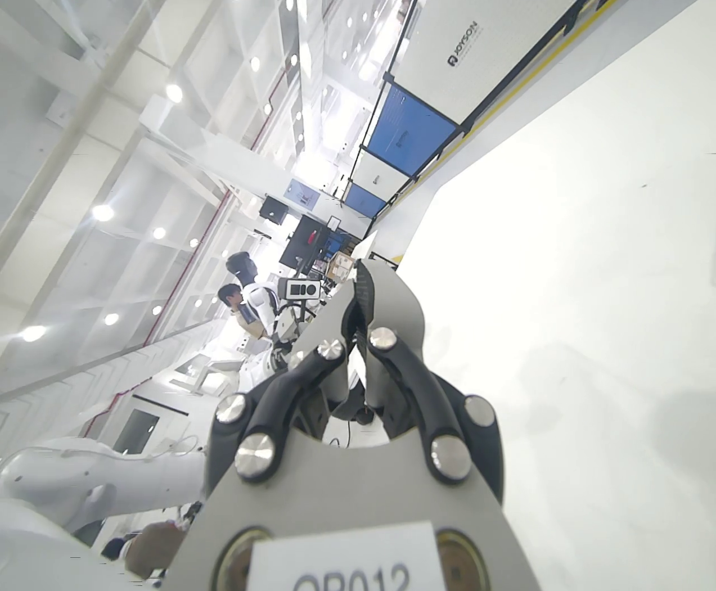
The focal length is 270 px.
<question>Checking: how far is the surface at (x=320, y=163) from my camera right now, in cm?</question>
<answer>583.6 cm.</answer>
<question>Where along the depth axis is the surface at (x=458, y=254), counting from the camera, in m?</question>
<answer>0.447 m.</answer>
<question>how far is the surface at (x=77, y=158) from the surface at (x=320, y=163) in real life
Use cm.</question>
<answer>408.4 cm.</answer>
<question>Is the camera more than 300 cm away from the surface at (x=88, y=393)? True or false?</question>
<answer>True.</answer>
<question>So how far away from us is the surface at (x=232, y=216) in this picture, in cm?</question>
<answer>586.8 cm.</answer>
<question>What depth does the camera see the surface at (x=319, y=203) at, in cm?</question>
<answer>510.1 cm.</answer>
